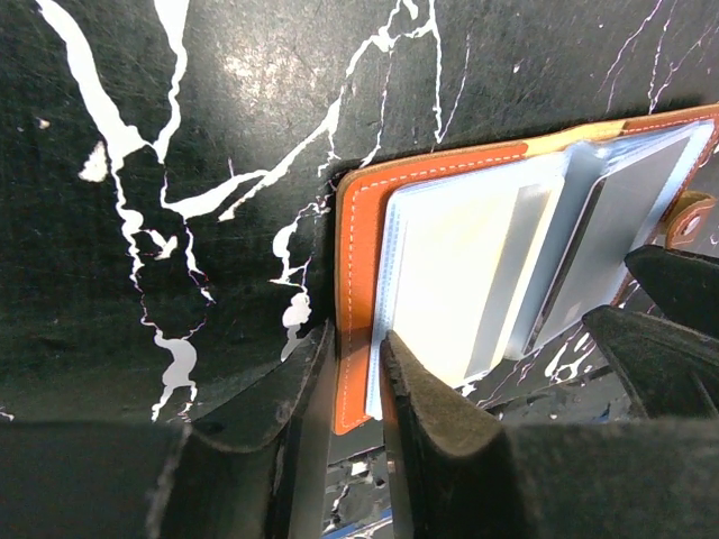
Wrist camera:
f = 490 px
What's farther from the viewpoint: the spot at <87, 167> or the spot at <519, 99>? spot at <519, 99>
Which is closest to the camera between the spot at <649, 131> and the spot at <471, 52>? spot at <471, 52>
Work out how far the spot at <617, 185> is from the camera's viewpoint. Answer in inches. 6.1
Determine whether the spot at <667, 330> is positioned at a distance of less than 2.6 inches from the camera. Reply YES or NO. NO
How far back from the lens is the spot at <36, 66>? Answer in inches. 3.0
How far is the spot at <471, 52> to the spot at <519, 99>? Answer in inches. 1.0
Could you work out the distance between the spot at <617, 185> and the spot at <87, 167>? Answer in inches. 5.9
